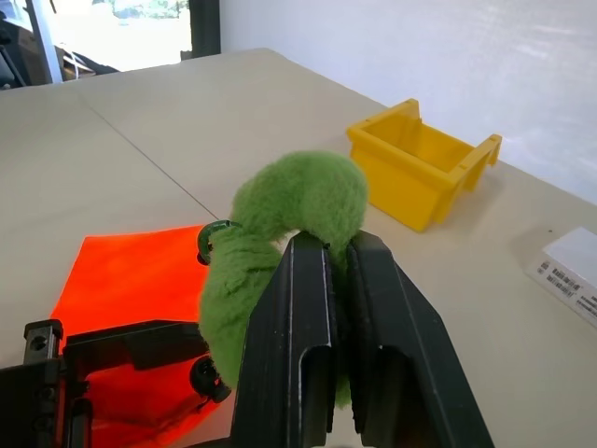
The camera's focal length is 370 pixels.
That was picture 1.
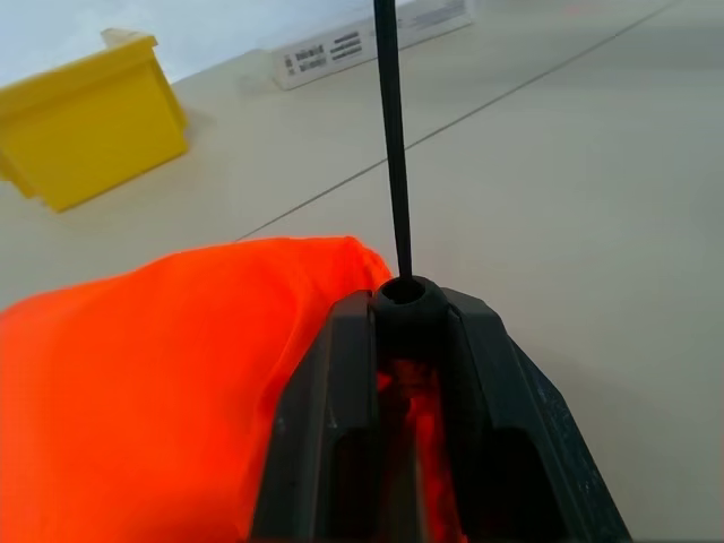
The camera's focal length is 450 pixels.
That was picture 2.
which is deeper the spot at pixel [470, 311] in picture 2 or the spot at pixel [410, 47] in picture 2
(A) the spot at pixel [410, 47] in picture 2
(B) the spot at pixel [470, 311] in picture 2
(A)
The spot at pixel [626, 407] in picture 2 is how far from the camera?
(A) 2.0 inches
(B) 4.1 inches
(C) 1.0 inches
(B)
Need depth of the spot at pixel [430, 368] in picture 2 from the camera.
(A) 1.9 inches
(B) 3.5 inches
(B)
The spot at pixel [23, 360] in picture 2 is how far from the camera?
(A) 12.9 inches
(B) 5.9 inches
(B)
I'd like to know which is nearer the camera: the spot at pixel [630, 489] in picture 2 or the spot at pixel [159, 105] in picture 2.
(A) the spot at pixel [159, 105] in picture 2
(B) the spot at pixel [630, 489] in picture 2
(B)
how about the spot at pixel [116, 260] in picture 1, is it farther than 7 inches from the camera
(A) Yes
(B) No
(A)
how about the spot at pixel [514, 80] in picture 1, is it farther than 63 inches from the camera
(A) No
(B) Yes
(A)
